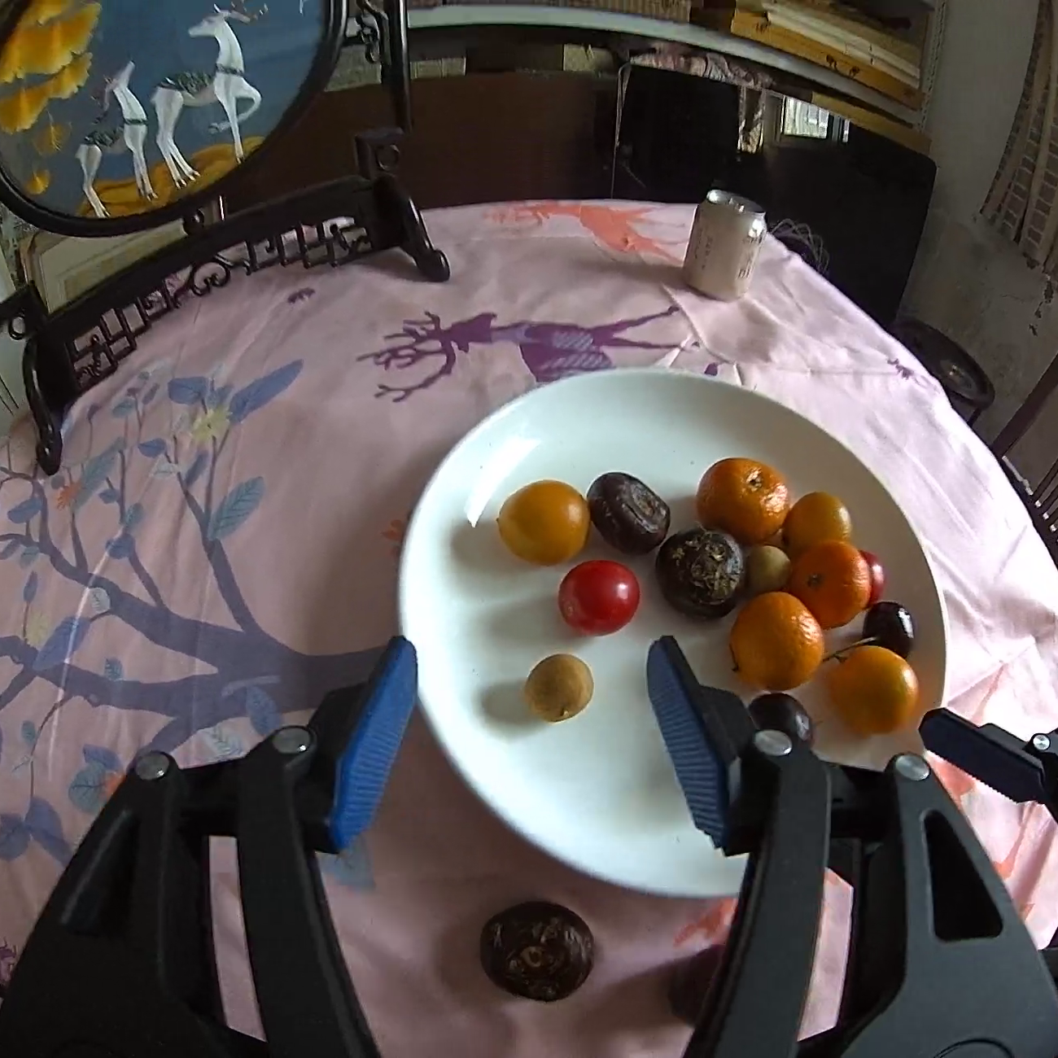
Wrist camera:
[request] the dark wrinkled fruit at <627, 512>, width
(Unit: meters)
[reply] 0.039 meters
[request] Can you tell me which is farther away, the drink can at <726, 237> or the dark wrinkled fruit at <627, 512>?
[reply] The drink can
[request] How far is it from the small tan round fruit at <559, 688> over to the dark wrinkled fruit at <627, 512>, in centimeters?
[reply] 8.1 centimeters
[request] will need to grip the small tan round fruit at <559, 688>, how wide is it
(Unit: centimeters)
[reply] 2.5 centimeters
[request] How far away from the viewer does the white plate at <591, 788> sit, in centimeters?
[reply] 16.4 centimeters
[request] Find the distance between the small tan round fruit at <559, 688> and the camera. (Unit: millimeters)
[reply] 169 millimeters
